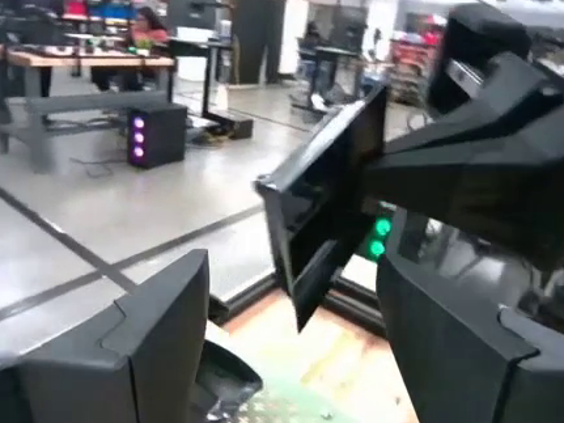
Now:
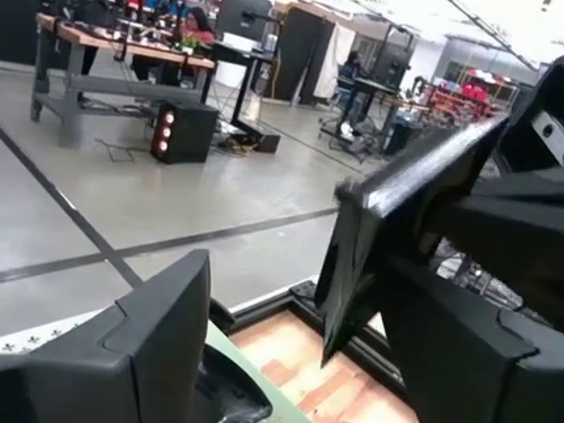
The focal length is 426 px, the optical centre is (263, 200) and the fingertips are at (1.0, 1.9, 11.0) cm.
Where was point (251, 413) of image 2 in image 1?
[239, 390]
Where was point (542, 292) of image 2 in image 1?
[474, 219]
